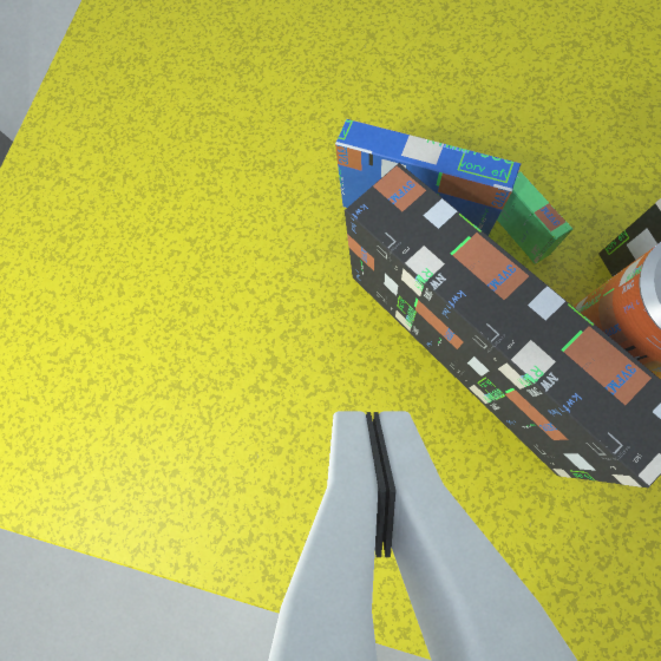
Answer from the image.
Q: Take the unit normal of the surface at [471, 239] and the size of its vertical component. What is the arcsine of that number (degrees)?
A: ~90°
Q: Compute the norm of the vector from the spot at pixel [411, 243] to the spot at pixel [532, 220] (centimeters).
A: ~12.7 cm
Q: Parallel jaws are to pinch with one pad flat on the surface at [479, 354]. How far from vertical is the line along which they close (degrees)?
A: ~90°
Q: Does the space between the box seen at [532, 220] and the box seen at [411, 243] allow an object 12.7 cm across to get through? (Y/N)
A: N
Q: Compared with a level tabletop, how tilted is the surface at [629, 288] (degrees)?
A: ~90°
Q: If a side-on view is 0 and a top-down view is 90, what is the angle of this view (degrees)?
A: ~73°
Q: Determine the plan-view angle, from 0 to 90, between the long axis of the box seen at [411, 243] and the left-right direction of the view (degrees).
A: ~48°
